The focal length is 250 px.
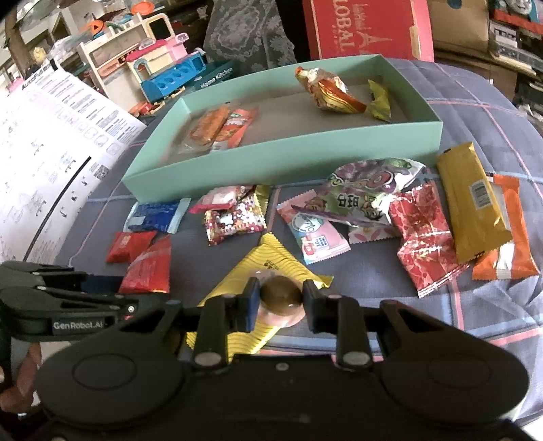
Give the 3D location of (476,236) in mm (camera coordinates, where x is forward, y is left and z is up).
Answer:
(155, -153, -11)

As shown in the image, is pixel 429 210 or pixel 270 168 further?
pixel 270 168

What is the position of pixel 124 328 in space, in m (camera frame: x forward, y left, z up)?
(0.064, 0.050, -0.034)

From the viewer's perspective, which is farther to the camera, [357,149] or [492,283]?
[357,149]

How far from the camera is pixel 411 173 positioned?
0.596 ft

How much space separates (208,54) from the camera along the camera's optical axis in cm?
102.3

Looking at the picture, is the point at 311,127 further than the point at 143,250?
Yes

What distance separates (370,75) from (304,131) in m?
0.188

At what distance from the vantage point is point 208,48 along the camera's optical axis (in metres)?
0.997

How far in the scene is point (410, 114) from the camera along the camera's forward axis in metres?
0.276

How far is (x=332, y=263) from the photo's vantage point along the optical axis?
202 mm

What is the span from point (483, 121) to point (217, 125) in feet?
1.347

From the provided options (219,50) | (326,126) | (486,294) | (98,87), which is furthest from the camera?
(219,50)

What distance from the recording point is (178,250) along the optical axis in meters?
0.255

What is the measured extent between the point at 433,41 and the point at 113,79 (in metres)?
1.124

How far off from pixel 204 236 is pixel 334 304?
19.5 centimetres

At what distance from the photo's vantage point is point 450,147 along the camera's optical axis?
0.800 ft

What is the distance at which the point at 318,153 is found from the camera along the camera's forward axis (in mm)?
239

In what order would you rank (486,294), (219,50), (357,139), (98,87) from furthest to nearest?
(219,50), (98,87), (357,139), (486,294)

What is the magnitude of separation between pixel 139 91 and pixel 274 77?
0.807 metres

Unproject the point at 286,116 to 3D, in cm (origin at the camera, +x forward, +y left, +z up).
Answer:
(36.0, -0.8, 16.2)

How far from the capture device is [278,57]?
883 millimetres

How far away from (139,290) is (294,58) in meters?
0.991
